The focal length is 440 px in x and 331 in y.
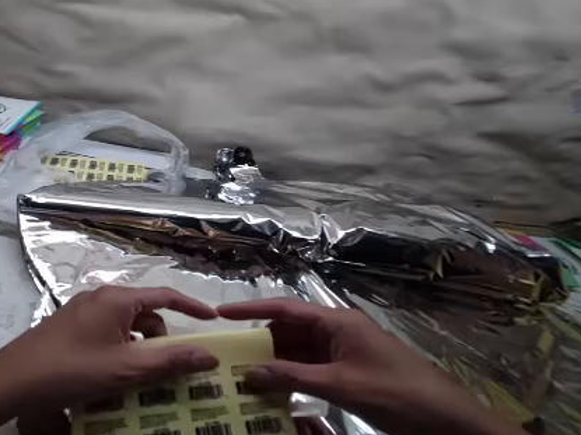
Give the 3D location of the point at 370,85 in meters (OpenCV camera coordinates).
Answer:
(0.099, -0.222, 0.584)

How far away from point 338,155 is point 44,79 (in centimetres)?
44.3

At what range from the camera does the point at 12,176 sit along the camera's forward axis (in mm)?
422

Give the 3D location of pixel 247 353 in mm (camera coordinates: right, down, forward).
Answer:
(-32, 118, 325)

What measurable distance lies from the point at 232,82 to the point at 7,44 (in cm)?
31.5

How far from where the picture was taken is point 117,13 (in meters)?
0.457

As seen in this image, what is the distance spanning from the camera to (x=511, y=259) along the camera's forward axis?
612 mm

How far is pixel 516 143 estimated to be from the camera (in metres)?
0.682

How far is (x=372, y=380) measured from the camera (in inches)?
11.95

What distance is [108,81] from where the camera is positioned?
21.07 inches

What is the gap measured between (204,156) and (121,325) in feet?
1.436

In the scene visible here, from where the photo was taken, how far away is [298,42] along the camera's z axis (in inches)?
20.88

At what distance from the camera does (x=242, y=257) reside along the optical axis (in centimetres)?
52.3

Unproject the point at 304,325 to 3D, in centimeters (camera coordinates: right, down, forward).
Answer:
(0.5, 9.6, 34.4)

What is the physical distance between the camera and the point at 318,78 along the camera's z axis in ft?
1.870
